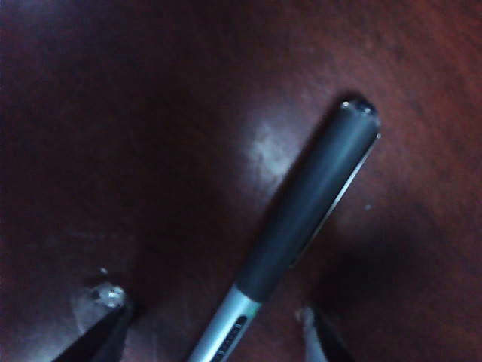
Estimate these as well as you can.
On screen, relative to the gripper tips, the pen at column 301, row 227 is higher.
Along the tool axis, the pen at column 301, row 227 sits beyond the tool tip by 1.1 cm.
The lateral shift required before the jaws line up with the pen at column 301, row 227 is 2.4 cm to the right.
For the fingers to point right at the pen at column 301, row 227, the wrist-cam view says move up.
